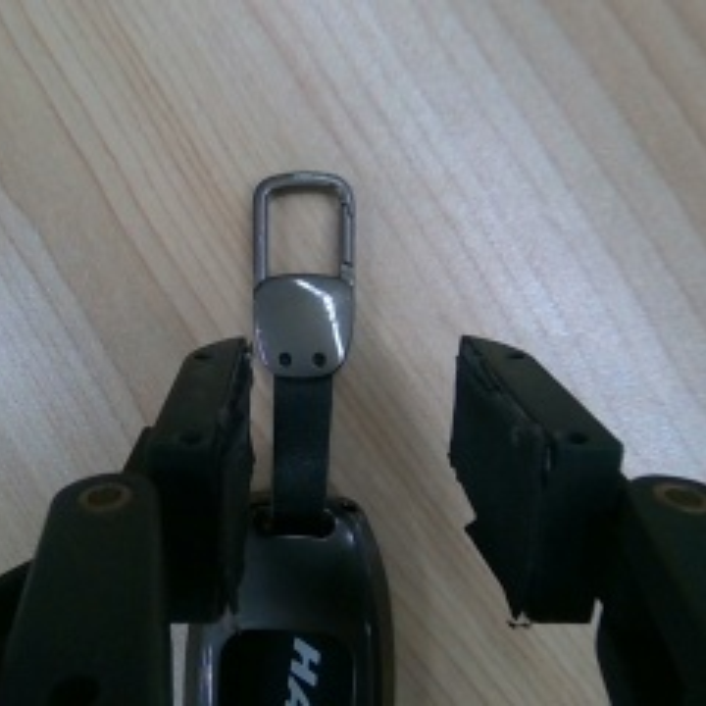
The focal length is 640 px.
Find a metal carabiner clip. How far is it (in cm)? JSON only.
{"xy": [301, 301], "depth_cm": 13.0}
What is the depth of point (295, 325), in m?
0.13
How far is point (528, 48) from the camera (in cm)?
13.5
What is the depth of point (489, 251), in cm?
13.6
